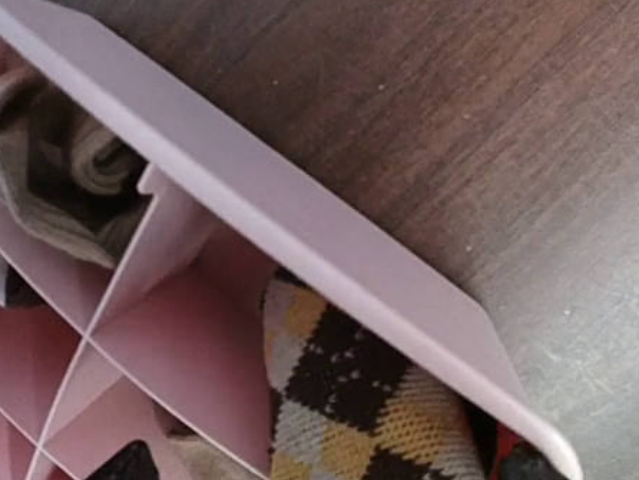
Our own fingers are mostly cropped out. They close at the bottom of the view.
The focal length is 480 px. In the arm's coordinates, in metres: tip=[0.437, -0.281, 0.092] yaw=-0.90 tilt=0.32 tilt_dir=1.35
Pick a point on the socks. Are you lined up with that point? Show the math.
Socks: at (363, 432)
Spot straight below the gripper: (331, 470)
Gap right in the picture ≈ 0.006 m
Gap up in the picture ≈ 0.008 m
Picture right, in the arm's axes = (cos(yaw), sin(yaw)) = (cos(-0.90), sin(-0.90)) = (0.622, -0.783)
Picture up, in the arm's axes = (-sin(yaw), cos(yaw)) = (0.783, 0.622)
Move = gap right * picture right + gap up * picture up = 0.006 * (0.622, -0.783) + 0.008 * (0.783, 0.622) = (0.010, 0.000) m
Target = tip + move = (0.437, -0.281) + (0.010, 0.000) = (0.447, -0.281) m
Distance to move = sqrt(0.010^2 + 0.000^2) = 0.010 m
Lined up (within 0.02 m)? 0.010 < 0.02, so yes
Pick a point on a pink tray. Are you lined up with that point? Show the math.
Pink tray: at (284, 224)
Spot straight below the gripper: (331, 470)
Gap right in the picture ≈ -0.008 m
Gap up in the picture ≈ 0.054 m
Picture right, in the arm's axes = (cos(yaw), sin(yaw)) = (cos(-0.90), sin(-0.90)) = (0.622, -0.783)
Picture up, in the arm's axes = (-sin(yaw), cos(yaw)) = (0.783, 0.622)
Move = gap right * picture right + gap up * picture up = -0.008 * (0.622, -0.783) + 0.054 * (0.783, 0.622) = (0.037, 0.040) m
Target = tip + move = (0.437, -0.281) + (0.037, 0.040) = (0.474, -0.241) m
Distance to move = sqrt(0.037^2 + 0.040^2) = 0.054 m
Lined up (within 0.02 m)? 0.054 >= 0.02, so no
